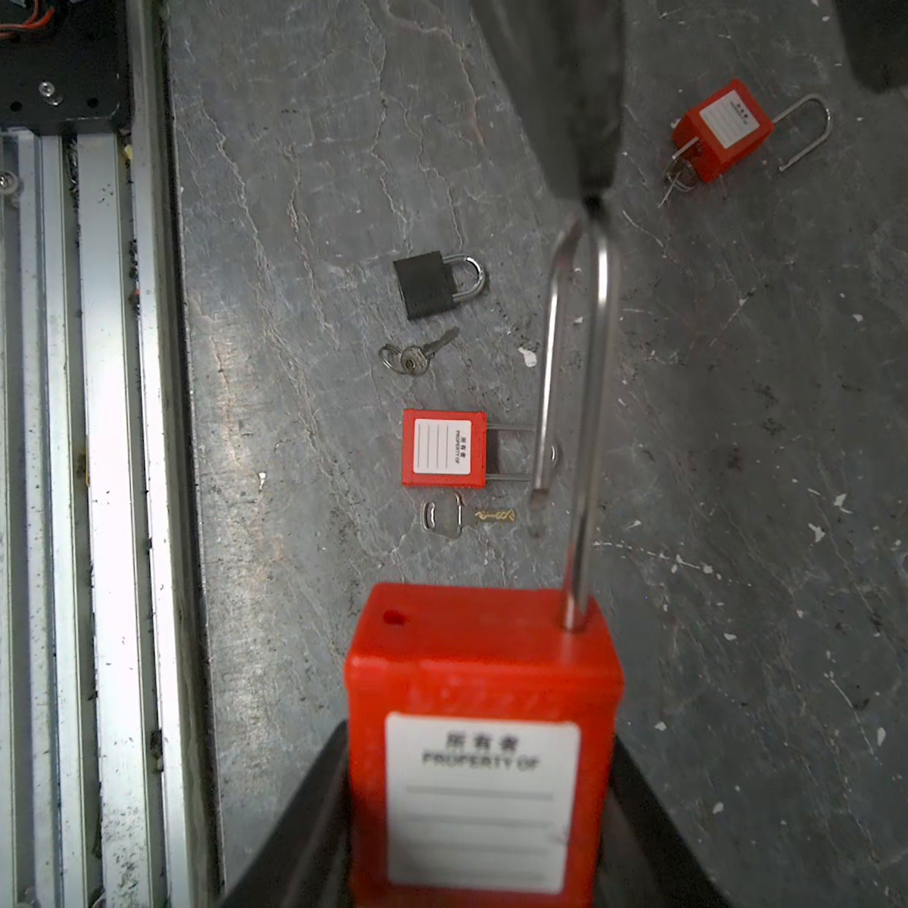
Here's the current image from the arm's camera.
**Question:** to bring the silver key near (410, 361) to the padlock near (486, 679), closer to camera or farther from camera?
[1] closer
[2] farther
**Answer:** [1]

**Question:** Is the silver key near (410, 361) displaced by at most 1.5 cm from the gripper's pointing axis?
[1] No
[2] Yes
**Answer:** [1]

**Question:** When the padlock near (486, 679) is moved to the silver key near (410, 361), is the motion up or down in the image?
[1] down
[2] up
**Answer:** [2]

